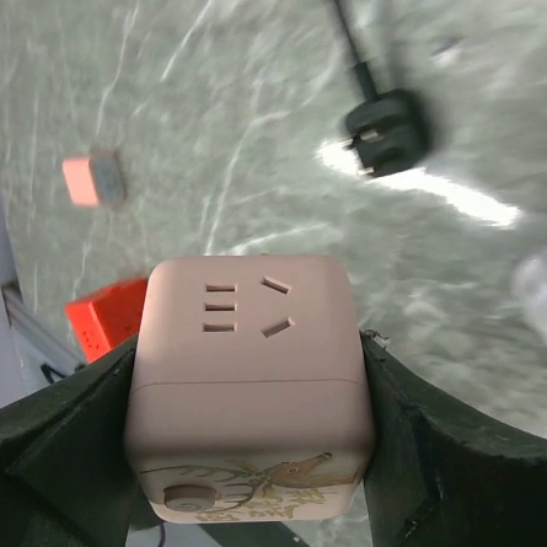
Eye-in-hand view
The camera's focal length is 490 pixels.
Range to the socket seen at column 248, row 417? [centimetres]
10.6
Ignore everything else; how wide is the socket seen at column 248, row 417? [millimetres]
55
